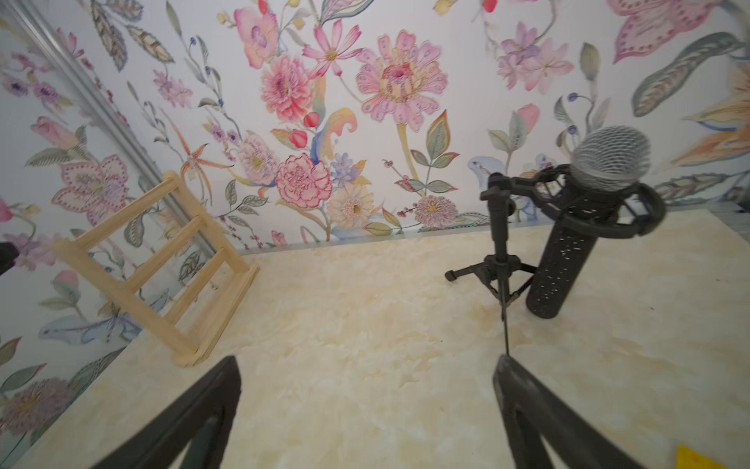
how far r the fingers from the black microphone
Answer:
approx. 25.9 cm
